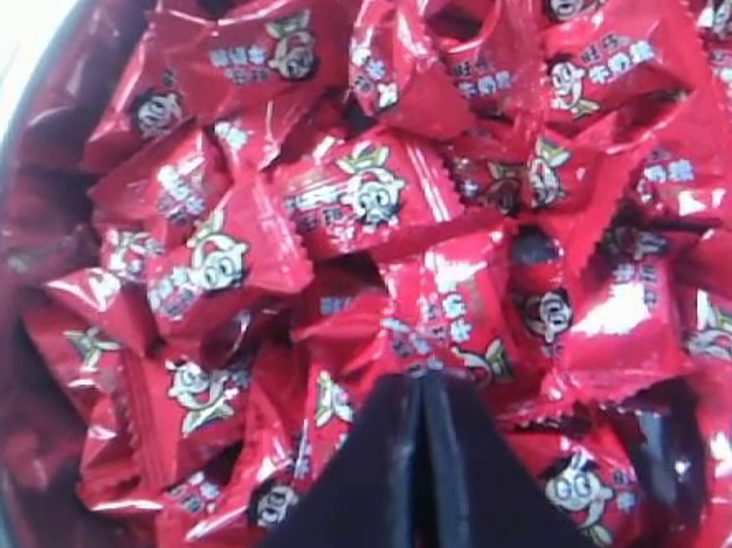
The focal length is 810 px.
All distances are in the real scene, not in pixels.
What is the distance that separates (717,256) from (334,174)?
0.078 meters

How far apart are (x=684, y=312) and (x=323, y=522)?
101mm

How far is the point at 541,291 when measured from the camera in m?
0.169

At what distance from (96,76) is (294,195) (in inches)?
2.53

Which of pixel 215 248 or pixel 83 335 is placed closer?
pixel 215 248

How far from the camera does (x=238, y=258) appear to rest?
0.515 ft

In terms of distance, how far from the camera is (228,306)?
0.535ft

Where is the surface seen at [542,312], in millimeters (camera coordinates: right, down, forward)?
(36, 8, 165)

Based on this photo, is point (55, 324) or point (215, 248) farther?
point (55, 324)

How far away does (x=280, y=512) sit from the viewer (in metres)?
0.171

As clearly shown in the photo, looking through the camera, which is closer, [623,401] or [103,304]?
[623,401]

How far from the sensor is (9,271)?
0.183m

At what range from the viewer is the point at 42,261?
190 mm

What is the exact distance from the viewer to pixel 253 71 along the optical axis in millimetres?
173

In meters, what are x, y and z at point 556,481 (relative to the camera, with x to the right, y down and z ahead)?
(0.034, 0.037, 0.145)

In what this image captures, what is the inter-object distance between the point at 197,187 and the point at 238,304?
37mm

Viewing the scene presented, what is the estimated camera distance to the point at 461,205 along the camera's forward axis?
0.535ft

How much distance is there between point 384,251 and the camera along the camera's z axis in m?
0.163

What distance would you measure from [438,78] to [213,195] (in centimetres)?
6.0

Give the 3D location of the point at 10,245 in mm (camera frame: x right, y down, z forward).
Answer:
(-77, -7, 184)

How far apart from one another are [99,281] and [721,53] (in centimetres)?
14.2
